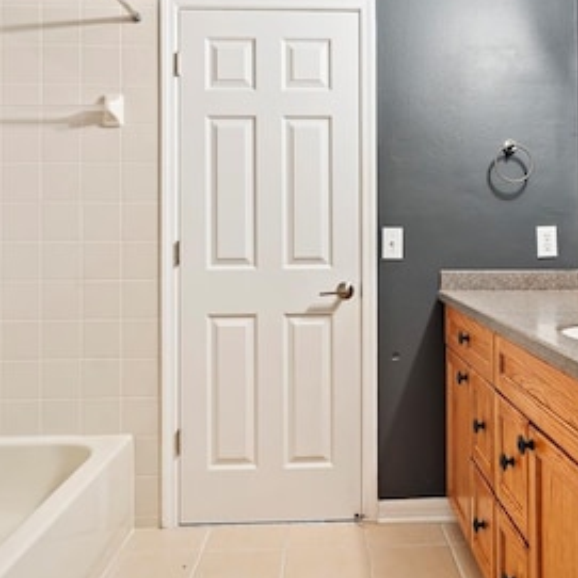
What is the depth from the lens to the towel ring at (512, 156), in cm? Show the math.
Edges: (493, 158), (531, 173)
Real size across the line of sight ≈ 16.2 cm
Apparent size = √((531 − 493)² + (173 − 158)²) = 41 px
Focal length ≈ 700 px
Distance from the camera = focal length × real size ÷ apparent size = 700 × 16.2 ÷ 41 = 276.6 cm
